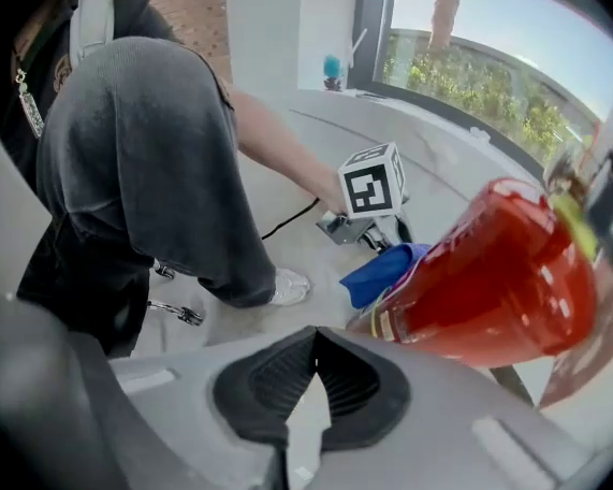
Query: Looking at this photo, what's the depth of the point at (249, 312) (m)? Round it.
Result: 0.40 metres
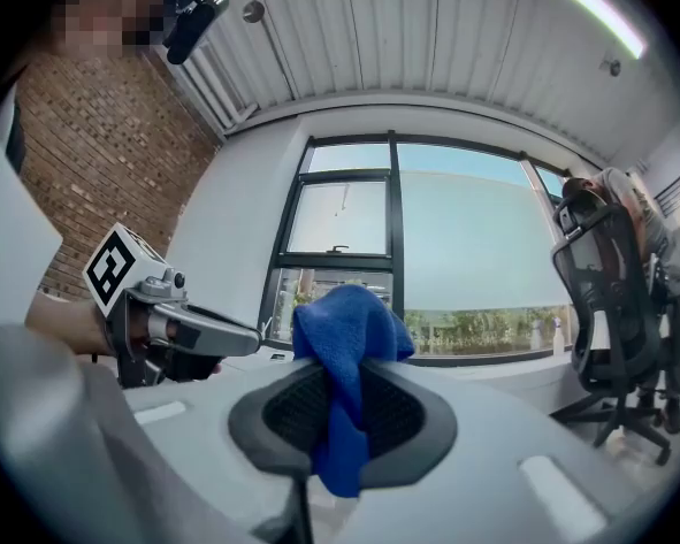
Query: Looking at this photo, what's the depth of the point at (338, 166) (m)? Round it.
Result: 1.57 metres
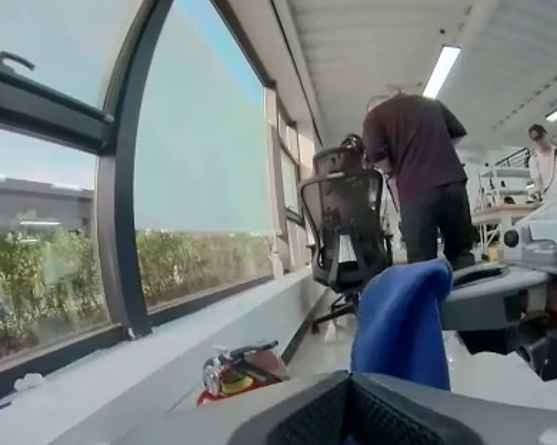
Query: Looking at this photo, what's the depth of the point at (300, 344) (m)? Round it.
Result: 1.23 metres
